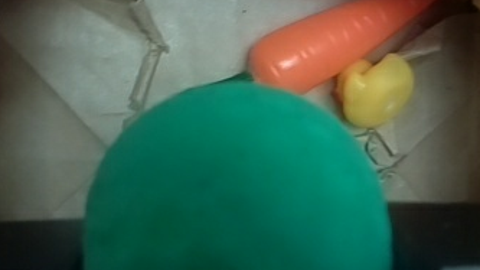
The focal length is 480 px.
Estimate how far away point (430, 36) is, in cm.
20.0
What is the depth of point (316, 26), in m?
0.198
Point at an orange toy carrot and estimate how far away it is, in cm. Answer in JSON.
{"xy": [303, 54], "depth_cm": 19.4}
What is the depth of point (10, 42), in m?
0.192
